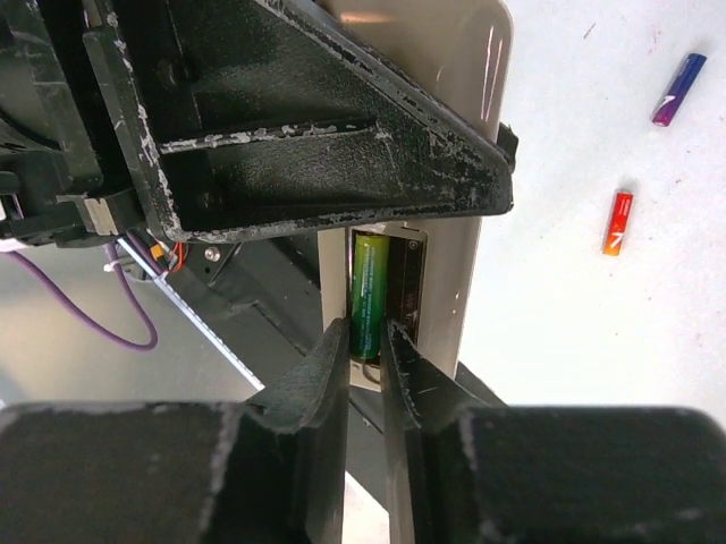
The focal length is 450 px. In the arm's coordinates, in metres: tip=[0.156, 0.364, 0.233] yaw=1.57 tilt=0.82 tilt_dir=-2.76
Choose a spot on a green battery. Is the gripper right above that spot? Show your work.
Green battery: at (369, 246)
Going straight down, the gripper lands at: (364, 325)
Offset right in the picture ≈ 0.007 m
Offset up in the picture ≈ 0.028 m
Picture right, in the arm's axes = (cos(yaw), sin(yaw)) = (cos(1.57), sin(1.57)) = (0.001, 1.000)
Picture up, in the arm's axes = (-sin(yaw), cos(yaw)) = (-1.000, 0.001)
Move = offset right × picture right + offset up × picture up = 0.007 × (0.001, 1.000) + 0.028 × (-1.000, 0.001) = (-0.028, 0.007) m
New position = tip + move = (0.156, 0.364) + (-0.028, 0.007) = (0.128, 0.371) m
Length of the move = √((-0.028)² + 0.007²) = 0.029 m
Lined up (within 0.02 m)? 0.029 ≥ 0.02, so no
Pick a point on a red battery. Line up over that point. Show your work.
Red battery: at (624, 201)
Going straight down, the gripper lands at: (364, 325)
Offset right in the picture ≈ 0.104 m
Offset up in the picture ≈ 0.043 m
Picture right, in the arm's axes = (cos(yaw), sin(yaw)) = (cos(1.57), sin(1.57)) = (0.001, 1.000)
Picture up, in the arm's axes = (-sin(yaw), cos(yaw)) = (-1.000, 0.001)
Move = offset right × picture right + offset up × picture up = 0.104 × (0.001, 1.000) + 0.043 × (-1.000, 0.001) = (-0.043, 0.104) m
New position = tip + move = (0.156, 0.364) + (-0.043, 0.104) = (0.113, 0.468) m
Length of the move = √((-0.043)² + 0.104²) = 0.113 m
Lined up already (within 0.02 m)? 0.113 ≥ 0.02, so no
